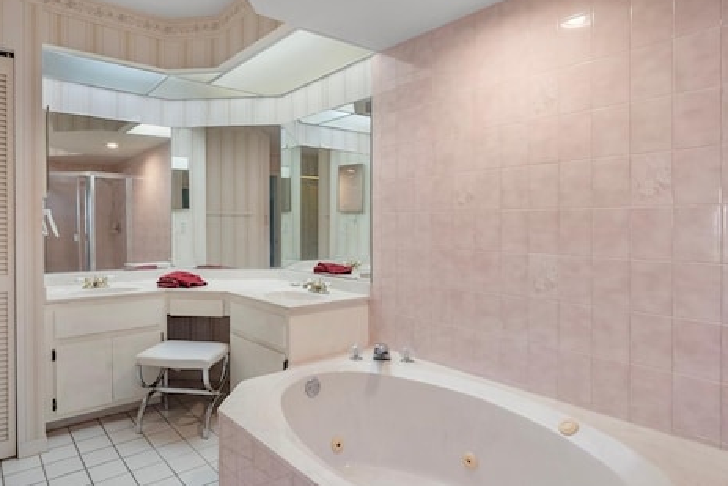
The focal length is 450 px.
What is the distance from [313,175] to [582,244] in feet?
5.53

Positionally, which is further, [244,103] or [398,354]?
[244,103]

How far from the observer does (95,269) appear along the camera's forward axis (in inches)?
113

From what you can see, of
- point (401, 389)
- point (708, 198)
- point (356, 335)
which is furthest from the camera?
point (356, 335)

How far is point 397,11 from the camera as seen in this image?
1.96m

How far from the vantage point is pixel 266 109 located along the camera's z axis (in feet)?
10.5

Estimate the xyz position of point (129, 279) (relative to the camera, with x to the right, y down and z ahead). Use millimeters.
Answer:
(-1609, 246, 2988)

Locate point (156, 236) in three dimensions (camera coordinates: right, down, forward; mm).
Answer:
(-1478, -46, 3095)

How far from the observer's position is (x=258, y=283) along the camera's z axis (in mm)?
3099

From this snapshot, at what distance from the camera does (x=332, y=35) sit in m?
2.17

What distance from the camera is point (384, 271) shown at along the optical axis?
250 cm

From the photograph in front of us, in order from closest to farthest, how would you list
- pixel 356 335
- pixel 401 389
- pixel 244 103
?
pixel 401 389, pixel 356 335, pixel 244 103

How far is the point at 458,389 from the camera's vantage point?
2023 millimetres

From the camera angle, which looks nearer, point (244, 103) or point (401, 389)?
point (401, 389)

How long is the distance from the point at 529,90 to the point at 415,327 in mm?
1219

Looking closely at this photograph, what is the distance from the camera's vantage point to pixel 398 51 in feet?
7.68

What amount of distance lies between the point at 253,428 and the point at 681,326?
4.69ft

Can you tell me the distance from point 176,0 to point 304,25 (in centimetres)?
108

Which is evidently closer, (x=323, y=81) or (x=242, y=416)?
(x=242, y=416)

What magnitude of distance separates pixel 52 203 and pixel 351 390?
214 centimetres

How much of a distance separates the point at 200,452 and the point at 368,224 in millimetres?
1499

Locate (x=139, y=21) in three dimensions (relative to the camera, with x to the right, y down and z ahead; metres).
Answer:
(-1.45, -1.42, 2.69)

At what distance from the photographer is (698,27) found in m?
1.45
